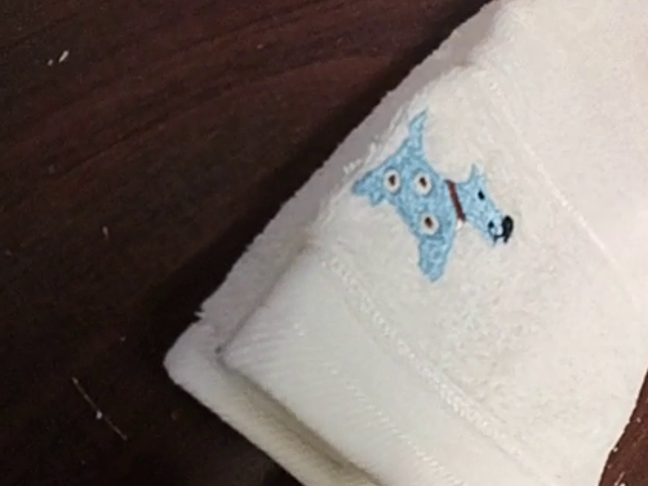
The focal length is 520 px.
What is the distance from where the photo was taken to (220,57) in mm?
125

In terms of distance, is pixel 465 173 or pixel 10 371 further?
pixel 465 173

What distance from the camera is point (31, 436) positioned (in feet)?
0.32

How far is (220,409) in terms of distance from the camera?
0.10 m

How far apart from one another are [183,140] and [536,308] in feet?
0.34

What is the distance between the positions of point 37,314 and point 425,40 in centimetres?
13.0

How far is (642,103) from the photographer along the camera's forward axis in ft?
0.52

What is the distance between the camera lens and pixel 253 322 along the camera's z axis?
0.10 meters

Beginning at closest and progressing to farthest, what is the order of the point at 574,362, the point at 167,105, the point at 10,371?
the point at 10,371, the point at 167,105, the point at 574,362

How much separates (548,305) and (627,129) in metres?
0.07

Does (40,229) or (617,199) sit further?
(617,199)

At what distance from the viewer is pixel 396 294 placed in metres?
0.11

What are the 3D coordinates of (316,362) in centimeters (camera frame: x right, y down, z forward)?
(-0.2, 2.3, 10.0)

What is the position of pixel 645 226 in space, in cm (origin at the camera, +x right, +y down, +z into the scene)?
(11.5, -0.8, 16.1)

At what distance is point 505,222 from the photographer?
0.436 feet

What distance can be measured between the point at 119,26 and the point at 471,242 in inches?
4.12

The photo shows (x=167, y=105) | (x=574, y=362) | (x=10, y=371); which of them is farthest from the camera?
(x=574, y=362)

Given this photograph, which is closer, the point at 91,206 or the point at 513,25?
the point at 91,206

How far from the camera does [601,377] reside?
0.482 ft

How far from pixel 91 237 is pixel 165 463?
54 millimetres

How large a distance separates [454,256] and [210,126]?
0.221ft

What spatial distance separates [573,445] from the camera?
13.9 cm

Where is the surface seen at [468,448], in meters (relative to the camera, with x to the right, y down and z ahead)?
(0.036, 0.051, 0.119)
